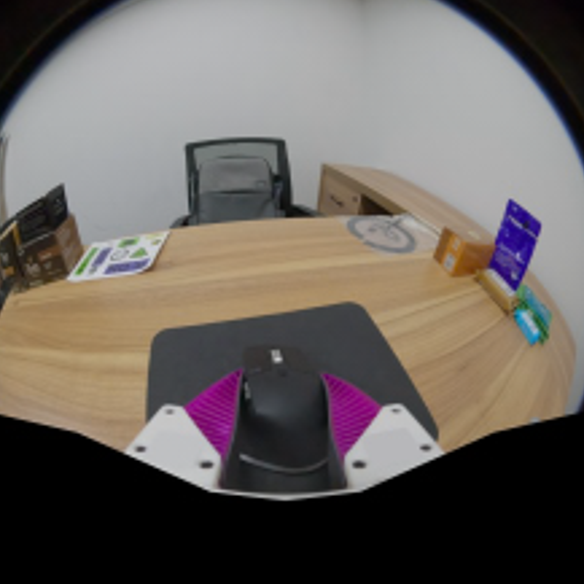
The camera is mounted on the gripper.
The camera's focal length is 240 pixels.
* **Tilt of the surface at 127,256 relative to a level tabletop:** 1°
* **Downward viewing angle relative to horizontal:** 40°
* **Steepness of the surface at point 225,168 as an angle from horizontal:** 68°
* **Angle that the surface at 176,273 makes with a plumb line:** 90°
